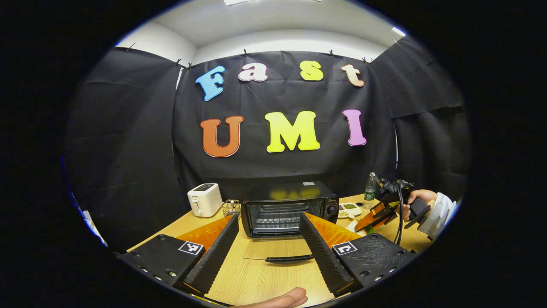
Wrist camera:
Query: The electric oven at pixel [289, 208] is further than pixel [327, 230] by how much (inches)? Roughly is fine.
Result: Approximately 21 inches
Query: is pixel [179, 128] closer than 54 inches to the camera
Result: Yes
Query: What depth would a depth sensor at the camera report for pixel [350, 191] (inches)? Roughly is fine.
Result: Approximately 33 inches
